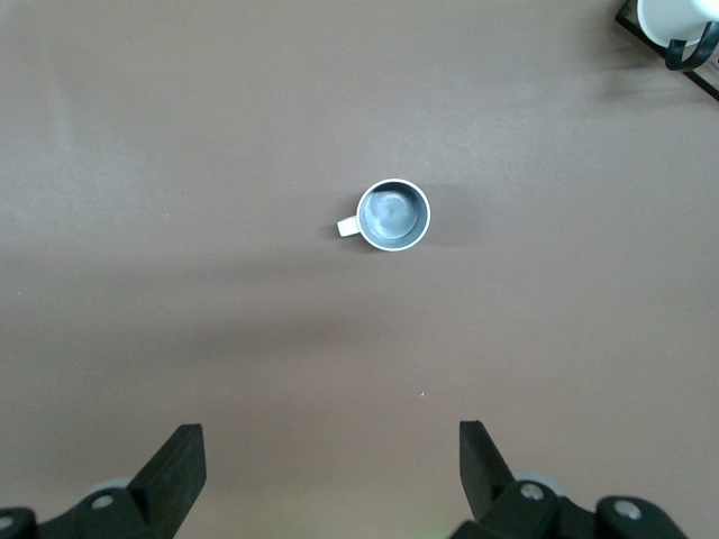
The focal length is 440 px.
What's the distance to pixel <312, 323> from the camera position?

61.8 cm

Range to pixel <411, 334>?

61.4 cm

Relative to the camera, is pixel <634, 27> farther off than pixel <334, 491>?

no

